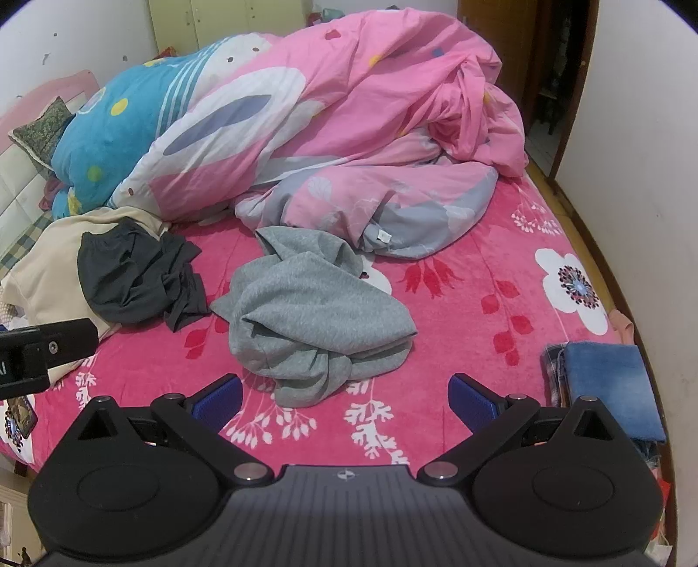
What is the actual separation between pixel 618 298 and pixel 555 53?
1.86m

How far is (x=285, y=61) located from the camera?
57.8 cm

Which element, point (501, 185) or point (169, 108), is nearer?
point (169, 108)

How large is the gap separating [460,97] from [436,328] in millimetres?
612

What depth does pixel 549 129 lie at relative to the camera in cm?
202.2

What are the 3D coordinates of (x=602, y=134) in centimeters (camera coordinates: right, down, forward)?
(119.4, -78.3, 106.1)

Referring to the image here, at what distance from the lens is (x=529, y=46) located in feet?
4.52

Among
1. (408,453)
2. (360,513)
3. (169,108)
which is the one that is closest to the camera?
(360,513)

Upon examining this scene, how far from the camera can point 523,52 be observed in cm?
141.7

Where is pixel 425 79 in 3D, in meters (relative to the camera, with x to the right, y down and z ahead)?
(0.189, -0.561, 0.680)

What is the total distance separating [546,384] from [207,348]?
63.7 cm

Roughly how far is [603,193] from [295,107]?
145.6 centimetres

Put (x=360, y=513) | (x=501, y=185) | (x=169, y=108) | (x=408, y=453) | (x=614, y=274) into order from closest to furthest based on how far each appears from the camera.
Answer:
(x=360, y=513)
(x=408, y=453)
(x=169, y=108)
(x=501, y=185)
(x=614, y=274)

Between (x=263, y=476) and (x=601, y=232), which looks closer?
(x=263, y=476)

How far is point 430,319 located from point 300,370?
0.883 feet

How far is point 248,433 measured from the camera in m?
0.47

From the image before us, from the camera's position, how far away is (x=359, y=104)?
658 millimetres

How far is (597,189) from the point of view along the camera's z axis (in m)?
1.21

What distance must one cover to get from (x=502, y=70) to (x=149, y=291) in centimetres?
219.9

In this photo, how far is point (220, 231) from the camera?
766 mm

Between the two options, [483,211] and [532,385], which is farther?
[483,211]

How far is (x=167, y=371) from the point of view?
21.29 inches

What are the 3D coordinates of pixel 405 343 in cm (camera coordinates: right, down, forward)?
(9.4, 7.6, 55.7)
